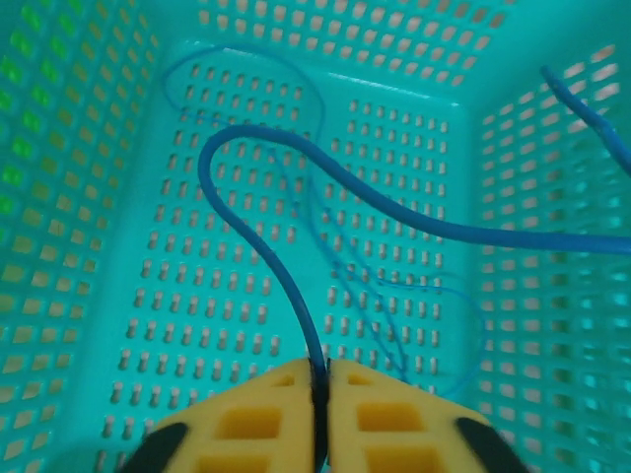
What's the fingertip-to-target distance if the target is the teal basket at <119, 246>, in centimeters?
14.6cm
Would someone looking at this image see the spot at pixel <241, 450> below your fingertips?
yes
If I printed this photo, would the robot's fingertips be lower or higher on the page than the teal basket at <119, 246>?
lower
